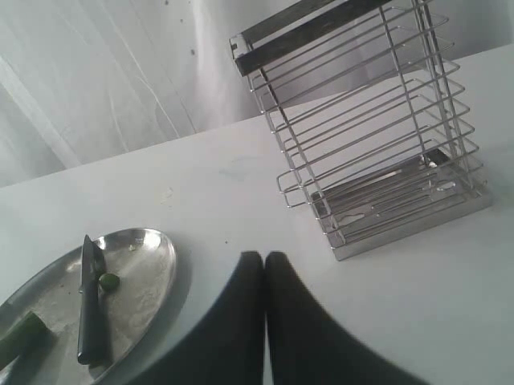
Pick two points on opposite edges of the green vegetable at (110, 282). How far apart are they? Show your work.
Real size ≈ 2.5 cm
Edge pixels: (102, 274), (116, 288)
Size in the image = √((116 − 102)² + (288 − 274)²) = 20 px
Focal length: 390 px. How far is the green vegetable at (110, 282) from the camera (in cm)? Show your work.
Depth = focal length × real size / size in the image = 390 × 2.5 / 20 = 48.8 cm
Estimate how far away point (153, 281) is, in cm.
46.6
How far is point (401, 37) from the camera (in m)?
0.774
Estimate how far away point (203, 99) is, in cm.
90.8
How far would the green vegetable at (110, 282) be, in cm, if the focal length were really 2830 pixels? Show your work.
Depth = focal length × real size / size in the image = 2830 × 2.5 / 20 = 353.8 cm
